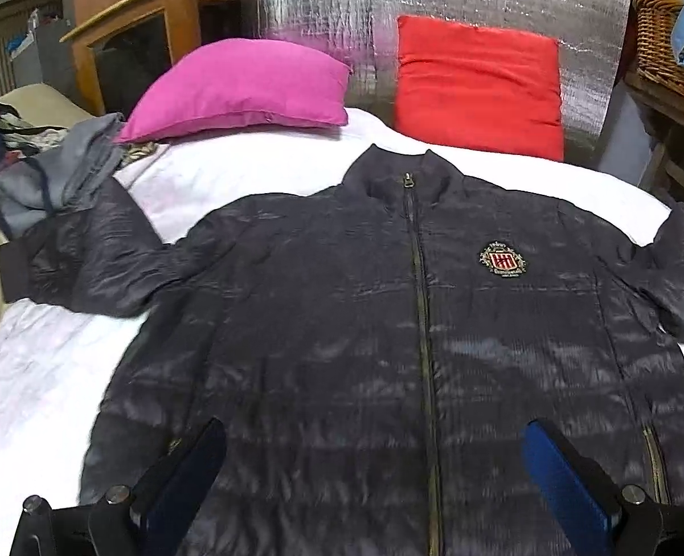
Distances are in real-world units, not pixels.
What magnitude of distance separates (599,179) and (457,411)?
0.645m

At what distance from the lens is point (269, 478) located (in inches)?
6.84

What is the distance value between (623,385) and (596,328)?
54 mm

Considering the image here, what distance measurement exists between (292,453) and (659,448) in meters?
0.244

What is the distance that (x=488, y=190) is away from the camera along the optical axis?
41.5 centimetres

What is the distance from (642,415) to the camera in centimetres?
16.3

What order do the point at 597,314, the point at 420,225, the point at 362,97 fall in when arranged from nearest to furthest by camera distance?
the point at 597,314
the point at 420,225
the point at 362,97

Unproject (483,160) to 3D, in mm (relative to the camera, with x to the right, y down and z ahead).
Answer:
(247, -217, 573)

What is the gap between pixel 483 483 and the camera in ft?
0.524

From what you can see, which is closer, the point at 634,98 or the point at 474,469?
the point at 474,469

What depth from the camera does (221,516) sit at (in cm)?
15.6

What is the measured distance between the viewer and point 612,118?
2.300 feet

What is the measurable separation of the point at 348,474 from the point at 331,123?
45.0 centimetres

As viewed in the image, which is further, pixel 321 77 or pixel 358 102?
pixel 358 102

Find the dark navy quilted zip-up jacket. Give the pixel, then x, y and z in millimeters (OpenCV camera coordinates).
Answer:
(351, 360), at (6, 56, 236)

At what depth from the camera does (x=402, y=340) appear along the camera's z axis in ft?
0.806

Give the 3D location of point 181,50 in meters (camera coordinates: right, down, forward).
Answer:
(-0.387, -0.545, 0.642)

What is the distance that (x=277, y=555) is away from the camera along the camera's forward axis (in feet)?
0.462
